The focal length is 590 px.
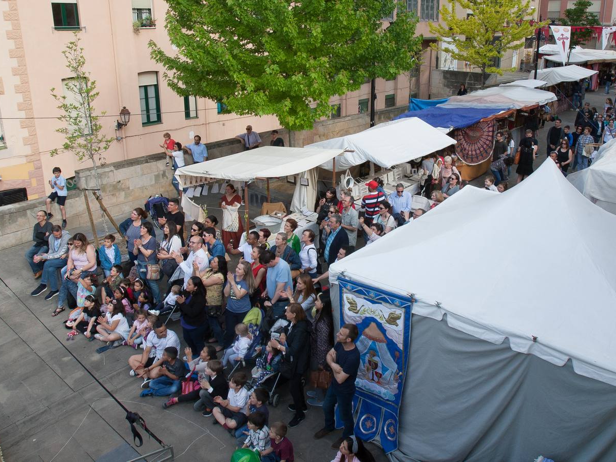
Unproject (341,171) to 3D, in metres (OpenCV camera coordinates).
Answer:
(0.87, -1.55, 15.30)

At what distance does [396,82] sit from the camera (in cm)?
3083

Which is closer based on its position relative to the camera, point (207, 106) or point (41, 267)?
point (41, 267)

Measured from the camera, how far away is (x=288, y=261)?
9.30 metres

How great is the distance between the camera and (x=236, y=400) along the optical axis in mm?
7234

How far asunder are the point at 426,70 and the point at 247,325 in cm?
2817

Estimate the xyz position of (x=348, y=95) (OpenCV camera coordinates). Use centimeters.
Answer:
(193, -648, 2796)

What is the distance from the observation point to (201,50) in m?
14.0

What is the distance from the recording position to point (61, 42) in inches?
708

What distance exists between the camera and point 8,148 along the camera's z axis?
17.5 m

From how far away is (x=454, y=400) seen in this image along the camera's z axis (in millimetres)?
6272

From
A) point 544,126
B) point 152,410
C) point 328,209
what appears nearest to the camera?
point 152,410

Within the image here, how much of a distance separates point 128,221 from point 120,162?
335 centimetres

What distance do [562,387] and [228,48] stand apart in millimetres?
11359

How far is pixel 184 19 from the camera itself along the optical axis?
49.4 ft

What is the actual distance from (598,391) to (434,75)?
96.6 ft

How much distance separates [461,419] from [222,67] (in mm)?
10883

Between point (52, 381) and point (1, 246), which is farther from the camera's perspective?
point (1, 246)

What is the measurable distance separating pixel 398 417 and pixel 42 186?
1527 cm

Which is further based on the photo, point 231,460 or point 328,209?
point 328,209

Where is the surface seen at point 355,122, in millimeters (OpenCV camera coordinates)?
(1766, -3961, 21444)

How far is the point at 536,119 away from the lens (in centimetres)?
2117

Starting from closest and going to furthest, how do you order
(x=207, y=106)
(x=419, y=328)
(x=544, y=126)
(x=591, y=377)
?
1. (x=591, y=377)
2. (x=419, y=328)
3. (x=207, y=106)
4. (x=544, y=126)
